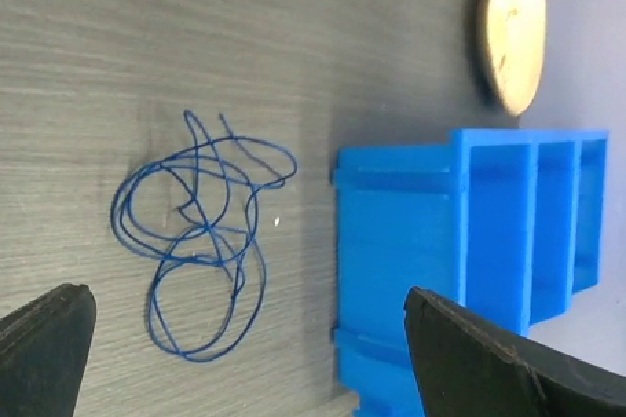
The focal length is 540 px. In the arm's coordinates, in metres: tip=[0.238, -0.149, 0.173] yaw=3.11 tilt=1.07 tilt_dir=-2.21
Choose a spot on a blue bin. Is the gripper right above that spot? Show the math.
Blue bin: at (486, 219)
Spot straight below the gripper: (8, 246)
Error right in the picture ≈ 0.397 m
Error up in the picture ≈ 0.001 m
Picture right, in the arm's axes = (cos(yaw), sin(yaw)) = (cos(3.11), sin(3.11)) = (-1.000, 0.032)
Picture up, in the arm's axes = (-sin(yaw), cos(yaw)) = (-0.032, -1.000)
Move = error right × picture right + error up × picture up = 0.397 × (-1.000, 0.032) + 0.001 × (-0.032, -1.000) = (-0.397, 0.012) m
New position = tip + move = (0.238, -0.149) + (-0.397, 0.012) = (-0.159, -0.137) m
Distance to move = √((-0.397)² + 0.012²) = 0.397 m
Lined up (within 0.02 m)? 0.397 ≥ 0.02, so no
